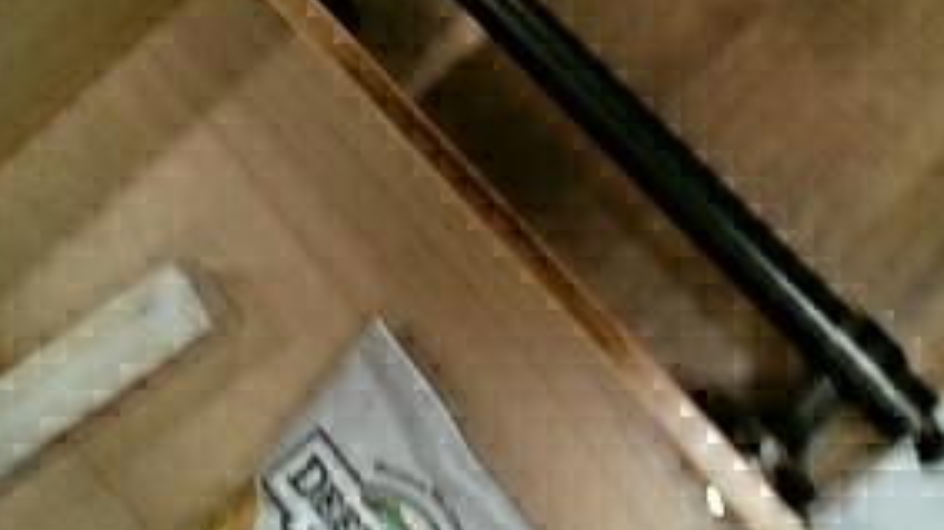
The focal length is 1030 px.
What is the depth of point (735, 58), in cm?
41.6
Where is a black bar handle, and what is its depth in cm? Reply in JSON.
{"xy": [635, 138], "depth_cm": 34.3}
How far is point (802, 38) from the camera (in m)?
0.414
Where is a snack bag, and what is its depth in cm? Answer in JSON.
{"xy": [385, 518], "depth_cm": 35.8}
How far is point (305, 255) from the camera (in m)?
0.409
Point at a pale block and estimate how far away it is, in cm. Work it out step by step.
Location: (58, 381)
Endpoints: (40, 351), (85, 417)
Apparent size = √((85 - 40)² + (417 - 351)²) = 80 px
Real size ≈ 3.0 cm
Depth = focal length · real size / apparent size = 1030 · 3.0 / 80 = 38.6 cm
